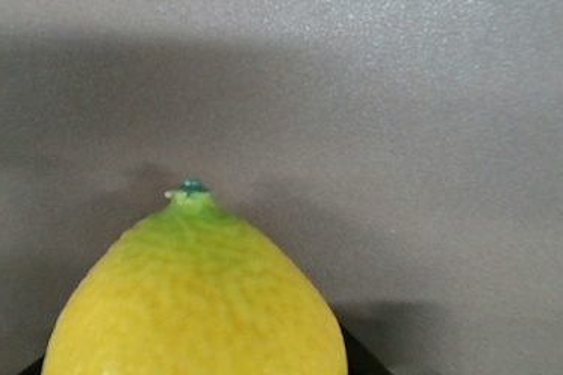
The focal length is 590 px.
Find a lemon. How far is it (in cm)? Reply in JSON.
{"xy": [195, 351], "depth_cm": 8.9}
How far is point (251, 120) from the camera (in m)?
0.142
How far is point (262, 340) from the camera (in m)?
0.093
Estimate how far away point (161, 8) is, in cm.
13.8
